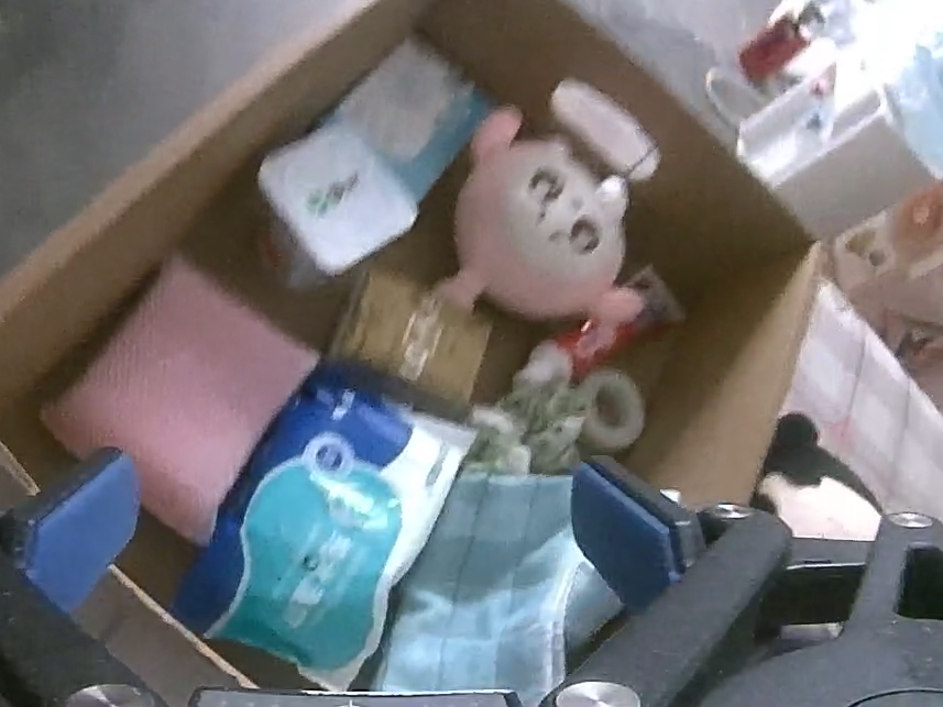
Query: If the gripper were lined up over the pink sponge block located at [184, 389] but meant to reach the blue-white pack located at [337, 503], which way should it shift in the image, right or left?
Result: right
Query: Suppose a tracker confused the two and placed the pink sponge block located at [184, 389] at the blue-white pack's location. In the image, is its error toward the left or right?
Result: right
Query: If you pan a magnifier downward starting at the photo's top edge, which of the blue-white pack or the pink sponge block located at [184, 389] does it pass over first?
Result: the pink sponge block
Query: Scanning this image right to left, as in Arabic, would you reach the cardboard box located at [727, 250] before or after the centre?
Result: before
